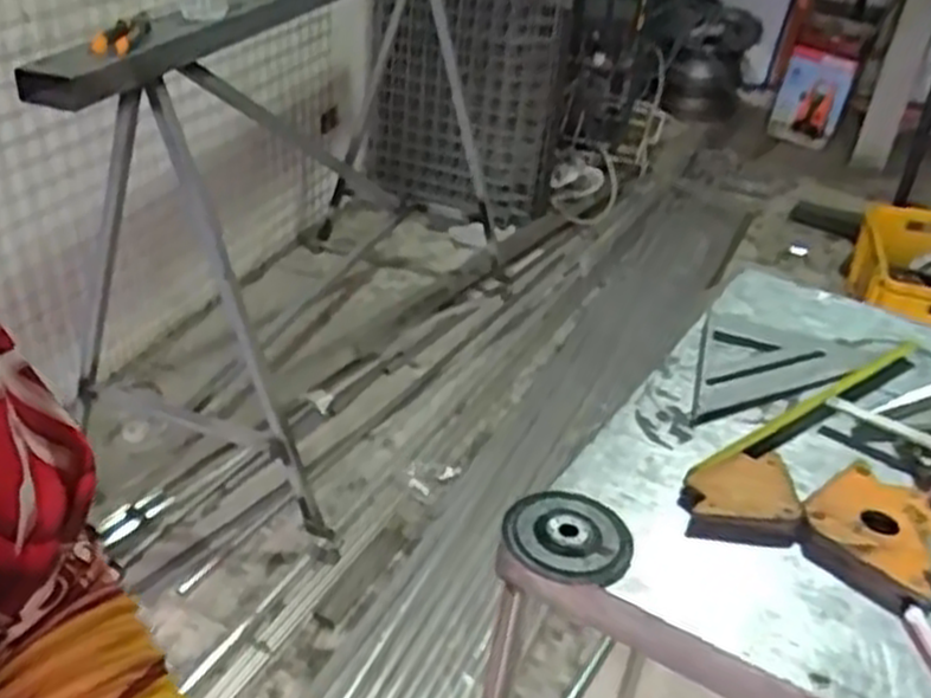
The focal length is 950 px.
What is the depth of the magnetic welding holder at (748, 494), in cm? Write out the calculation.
Endpoints: (679, 503), (801, 503)
True span ≈ 9.7 cm
Span in the image = 801 - 679 = 122 px
Depth = focal length · true span / span in the image = 950 · 9.7 / 122 = 75.5 cm
